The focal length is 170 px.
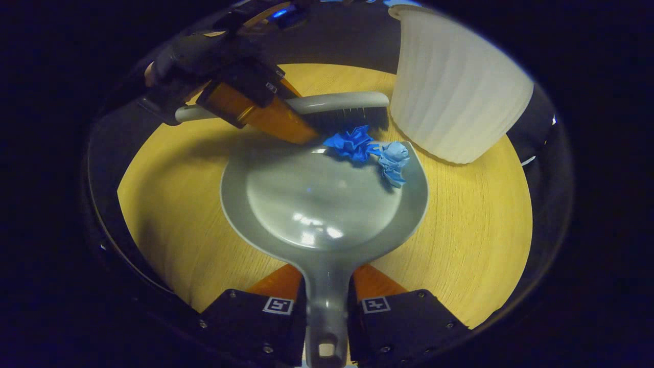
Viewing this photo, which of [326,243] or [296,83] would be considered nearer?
[326,243]

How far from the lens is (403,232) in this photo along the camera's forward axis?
0.13m

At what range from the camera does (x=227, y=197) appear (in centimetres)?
13.4

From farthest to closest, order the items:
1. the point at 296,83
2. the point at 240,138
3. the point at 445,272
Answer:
1. the point at 296,83
2. the point at 240,138
3. the point at 445,272

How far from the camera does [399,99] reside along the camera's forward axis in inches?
6.95

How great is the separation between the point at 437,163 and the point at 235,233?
0.977 feet

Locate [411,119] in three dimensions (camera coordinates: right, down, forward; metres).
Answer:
(0.110, -0.103, 0.180)

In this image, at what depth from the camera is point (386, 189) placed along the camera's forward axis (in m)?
0.17

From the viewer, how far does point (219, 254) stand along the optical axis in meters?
0.15

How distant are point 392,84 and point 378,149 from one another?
31.7cm

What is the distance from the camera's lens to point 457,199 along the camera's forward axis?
177 millimetres

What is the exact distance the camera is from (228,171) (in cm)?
14.6

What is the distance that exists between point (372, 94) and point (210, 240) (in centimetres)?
28.8

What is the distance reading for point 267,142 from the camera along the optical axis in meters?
0.19

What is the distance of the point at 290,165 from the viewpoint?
0.18 m

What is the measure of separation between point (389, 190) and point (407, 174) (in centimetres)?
2.9

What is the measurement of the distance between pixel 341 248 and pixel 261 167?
131 millimetres

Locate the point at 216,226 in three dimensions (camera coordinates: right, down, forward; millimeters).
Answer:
(-144, 56, 170)

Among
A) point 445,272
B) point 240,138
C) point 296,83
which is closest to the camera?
point 445,272

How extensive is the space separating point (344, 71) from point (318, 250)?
49.5 centimetres

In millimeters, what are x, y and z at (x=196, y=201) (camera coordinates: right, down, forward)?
(-194, 23, 184)

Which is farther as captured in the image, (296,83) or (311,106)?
(296,83)

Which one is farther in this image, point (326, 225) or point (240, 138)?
point (240, 138)
